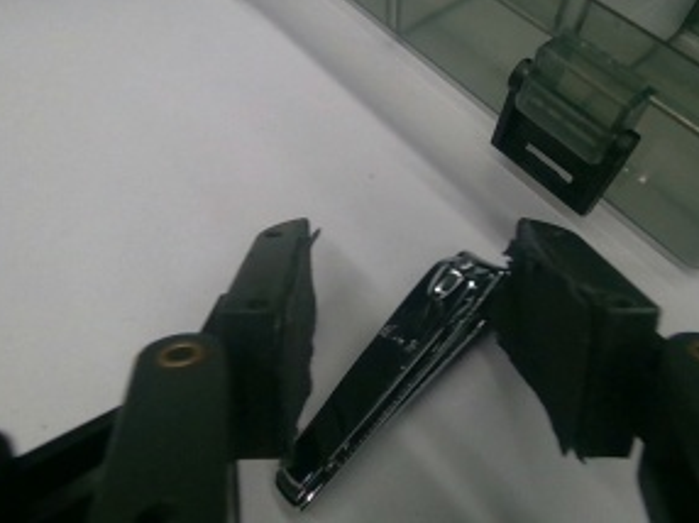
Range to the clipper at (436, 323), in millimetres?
90 millimetres.
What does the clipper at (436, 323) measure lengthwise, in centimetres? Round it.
5 centimetres.
